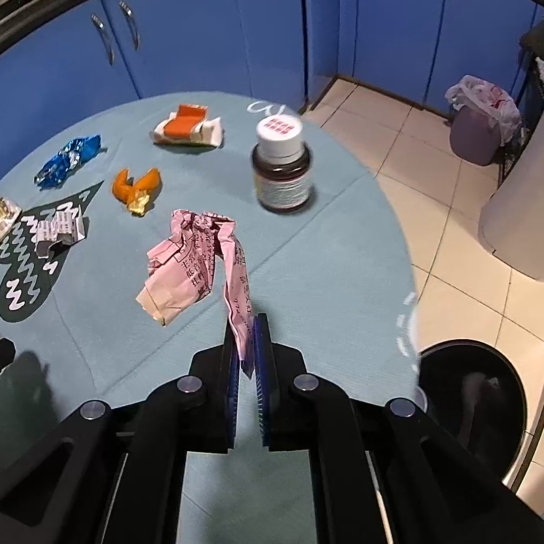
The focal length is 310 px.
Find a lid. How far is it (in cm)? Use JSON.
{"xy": [280, 144], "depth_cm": 19.0}
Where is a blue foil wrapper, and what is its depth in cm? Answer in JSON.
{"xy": [82, 149], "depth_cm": 30.8}
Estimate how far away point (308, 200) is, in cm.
24.4
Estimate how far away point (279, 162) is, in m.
0.203
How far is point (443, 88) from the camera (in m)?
1.039
